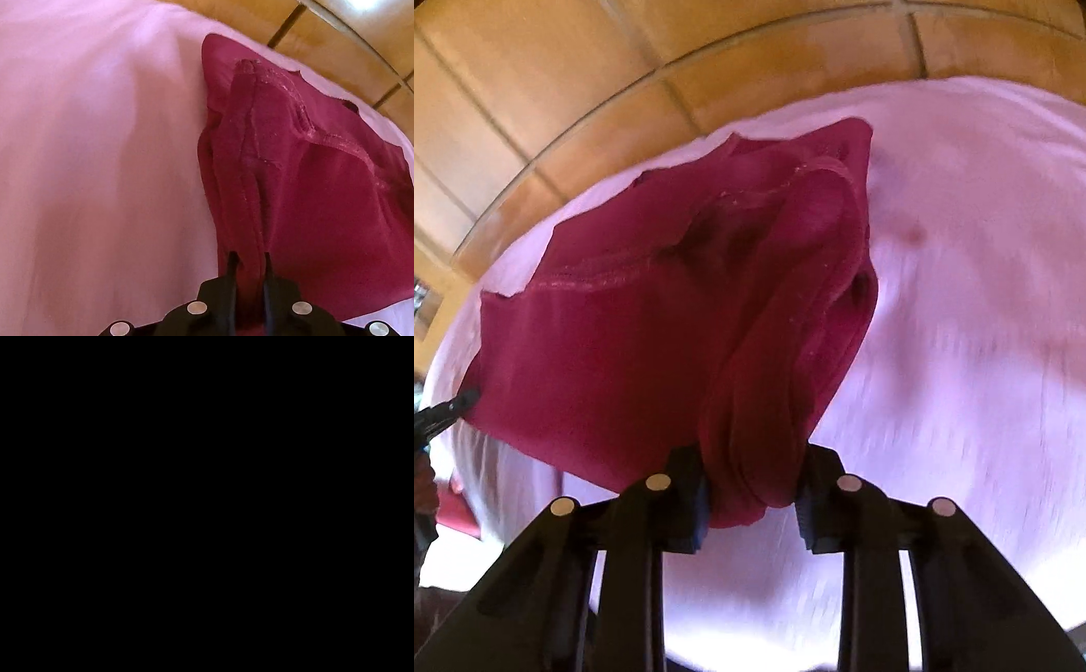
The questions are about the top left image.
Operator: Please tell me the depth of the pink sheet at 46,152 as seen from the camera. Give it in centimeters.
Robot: 14.6 centimeters
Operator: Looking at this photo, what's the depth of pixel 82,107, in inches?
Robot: 7.1 inches
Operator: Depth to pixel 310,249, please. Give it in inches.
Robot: 6.4 inches
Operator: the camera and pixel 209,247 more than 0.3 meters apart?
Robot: no
